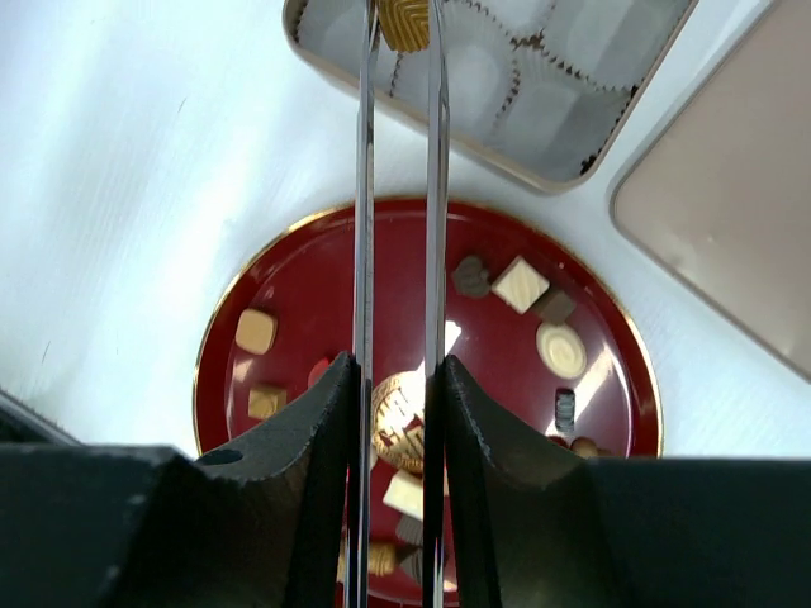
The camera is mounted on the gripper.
1. Please provide the camera-relative position of the tan square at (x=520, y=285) as an (x, y, z) triple in m, using the convention x right, y down, z forward.
(0.067, -0.011, 0.296)
